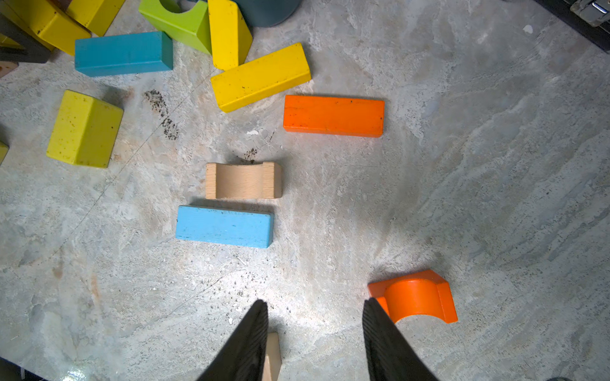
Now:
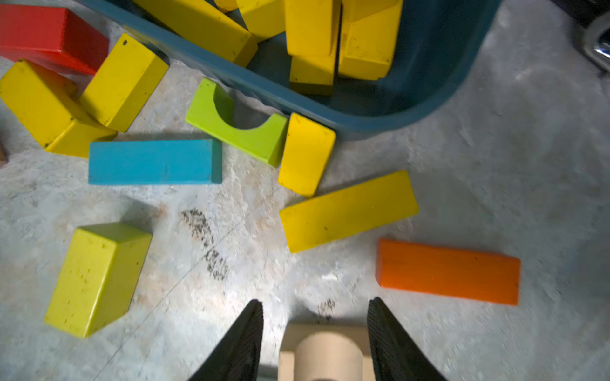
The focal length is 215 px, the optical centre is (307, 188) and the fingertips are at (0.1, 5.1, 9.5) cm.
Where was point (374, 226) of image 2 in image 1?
[280, 86]
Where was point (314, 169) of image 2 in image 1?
[232, 44]
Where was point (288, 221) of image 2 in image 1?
[216, 84]
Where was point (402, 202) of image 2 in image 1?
[298, 64]
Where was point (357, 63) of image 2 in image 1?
out of view
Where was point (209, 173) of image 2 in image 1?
[160, 55]
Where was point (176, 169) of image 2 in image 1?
[137, 53]
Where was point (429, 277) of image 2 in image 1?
[318, 118]
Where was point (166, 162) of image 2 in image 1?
[128, 48]
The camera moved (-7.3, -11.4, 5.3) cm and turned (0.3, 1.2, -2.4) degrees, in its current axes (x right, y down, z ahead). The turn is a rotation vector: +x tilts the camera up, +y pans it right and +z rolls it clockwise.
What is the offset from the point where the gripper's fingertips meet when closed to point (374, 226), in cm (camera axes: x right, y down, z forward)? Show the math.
Match in image 1: (280, 86)
Lens distortion: small
Without the rotation = (280, 86) rotated by (-0.3, -1.2, 2.4) degrees = (280, 86)
Disparity in y = 86 − 226 = -140 px
Pixels from centre = 86 − 188 = -102 px
Depth = (focal length × move down − pixels from centre × move ahead) / disparity = (215 × (-11.4) − (-102) × 5.3) / (-140) = (-2451 − (-540.6)) / (-140) = -1910.4 / (-140) = 13.6 cm
Right of the camera ≈ 4.2 cm
Down from the camera ≈ 2.2 cm
From the fingertips = (right, down, depth) − fingertips = (4.2, 2.2, 13.6) − (0.1, 5.1, 9.5) = (4.1, -2.9, 4.1) cm
Between the fingers? no
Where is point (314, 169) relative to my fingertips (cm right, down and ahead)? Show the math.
Match in image 1: (232, 44)
Lens distortion: small, but non-square pixels can throw off triangulation
Estimated depth ≈ 14.1 cm
Right of the camera = (x − centre x) × depth / focal length = (314 − 307) × 14.1 / 215 = 0.5 cm
Down from the camera = (y − centre y) × depth / focal length = (169 − 188) × 14.1 / 215 = -1.2 cm
From the fingertips = (right, down, depth) − fingertips = (0.5, -1.2, 14.1) − (0.1, 5.1, 9.5) = (0.4, -6.3, 4.6) cm
Between the fingers? no
